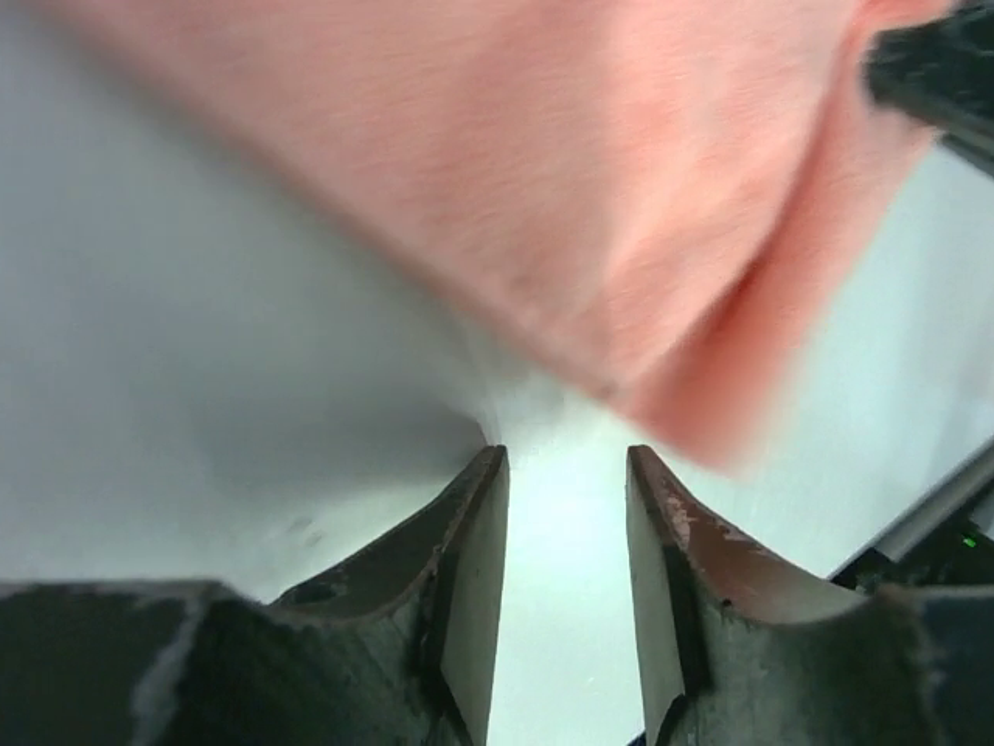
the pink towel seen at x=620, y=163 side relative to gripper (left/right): Right
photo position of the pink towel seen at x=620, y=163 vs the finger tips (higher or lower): Higher
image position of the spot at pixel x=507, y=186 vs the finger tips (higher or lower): Higher
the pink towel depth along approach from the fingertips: 0.031 meters
